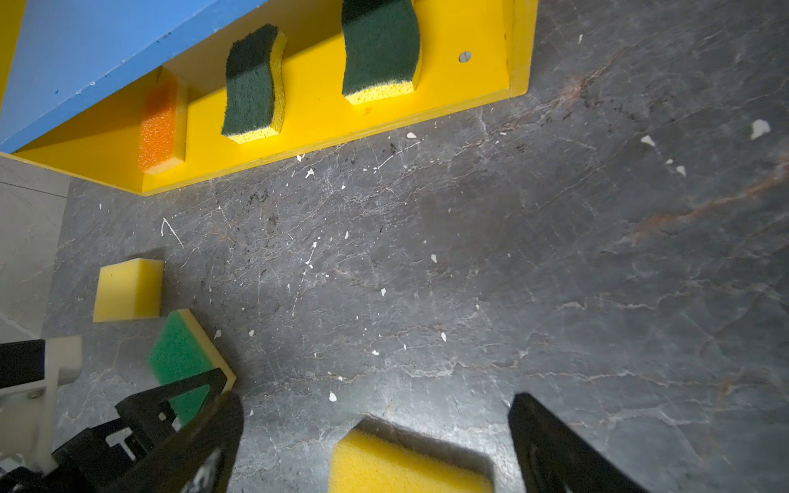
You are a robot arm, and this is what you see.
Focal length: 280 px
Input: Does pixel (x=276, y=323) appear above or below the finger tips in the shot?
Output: In the shot, pixel (x=276, y=323) is above the finger tips.
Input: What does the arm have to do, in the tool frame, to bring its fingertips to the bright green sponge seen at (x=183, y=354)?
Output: The gripper should go 209 mm left, 148 mm down and 161 mm forward.
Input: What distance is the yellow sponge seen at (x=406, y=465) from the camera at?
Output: Maybe 189 mm.
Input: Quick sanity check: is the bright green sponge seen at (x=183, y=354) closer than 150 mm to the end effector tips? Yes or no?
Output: No.
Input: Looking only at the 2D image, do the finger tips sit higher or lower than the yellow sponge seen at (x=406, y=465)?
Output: In the 2D image, the finger tips appear higher than the yellow sponge seen at (x=406, y=465).
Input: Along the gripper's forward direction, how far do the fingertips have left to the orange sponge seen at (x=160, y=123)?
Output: Around 338 mm to go.
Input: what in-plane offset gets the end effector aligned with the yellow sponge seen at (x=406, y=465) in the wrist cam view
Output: Go 22 mm right and 123 mm down.
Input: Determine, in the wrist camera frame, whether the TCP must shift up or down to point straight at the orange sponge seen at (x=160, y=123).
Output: It's up.
